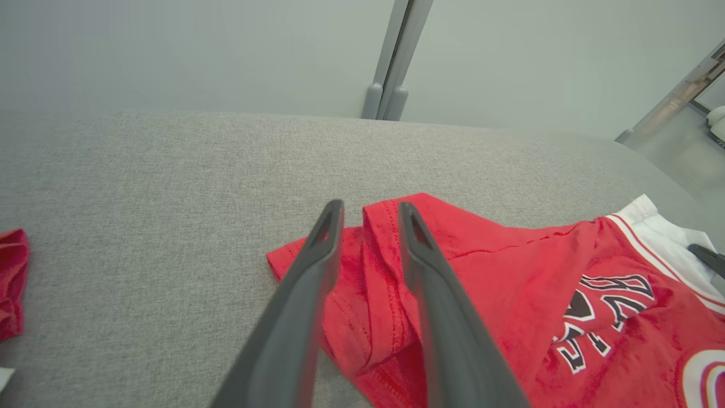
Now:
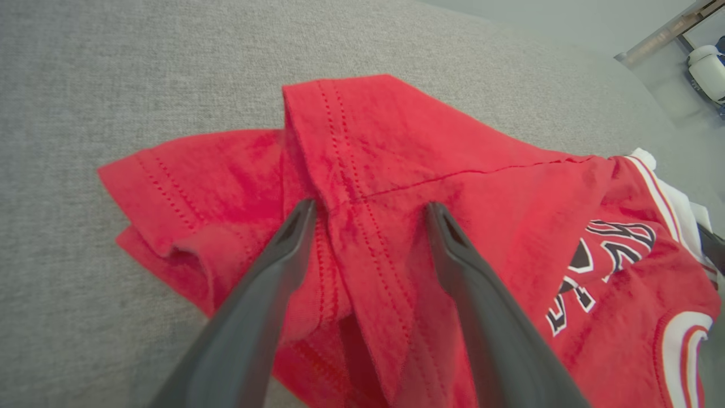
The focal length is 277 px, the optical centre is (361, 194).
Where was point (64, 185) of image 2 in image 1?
[241, 264]
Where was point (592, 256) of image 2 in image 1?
[593, 308]
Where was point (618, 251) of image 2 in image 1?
[616, 302]
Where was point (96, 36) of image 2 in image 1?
[247, 177]
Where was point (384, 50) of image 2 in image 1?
[415, 166]
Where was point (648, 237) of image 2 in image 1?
[643, 286]
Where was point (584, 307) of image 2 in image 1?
[601, 352]
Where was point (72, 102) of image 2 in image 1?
[241, 216]
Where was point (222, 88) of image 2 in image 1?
[319, 202]
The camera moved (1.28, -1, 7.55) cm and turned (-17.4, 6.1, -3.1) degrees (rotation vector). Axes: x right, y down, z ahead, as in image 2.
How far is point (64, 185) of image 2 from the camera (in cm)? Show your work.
Same point in image 1: (241, 264)
Lens distortion: too large to triangulate
Depth ~ 9.7 cm
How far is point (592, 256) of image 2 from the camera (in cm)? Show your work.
Same point in image 1: (593, 308)
Lens distortion: too large to triangulate
Depth ~ 15.2 cm
